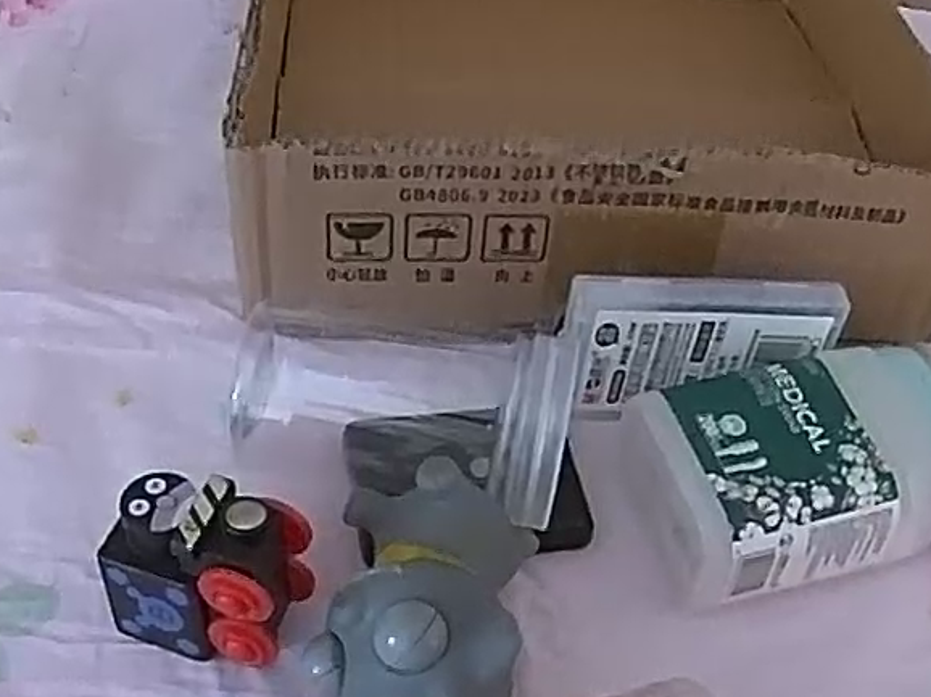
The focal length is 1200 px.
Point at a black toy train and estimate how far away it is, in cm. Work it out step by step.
Position in the image: (203, 570)
Edge pixels: (110, 530), (291, 603)
Size in the image = √((291 - 110)² + (603 - 530)²) = 195 px
True size ≈ 5.1 cm
Distance from the camera = focal length × true size / size in the image = 1200 × 5.1 / 195 = 31.4 cm
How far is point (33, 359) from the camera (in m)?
0.39
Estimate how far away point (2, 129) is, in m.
0.47
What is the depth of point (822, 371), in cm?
33.6
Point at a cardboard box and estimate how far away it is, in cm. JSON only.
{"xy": [498, 76], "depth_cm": 48.0}
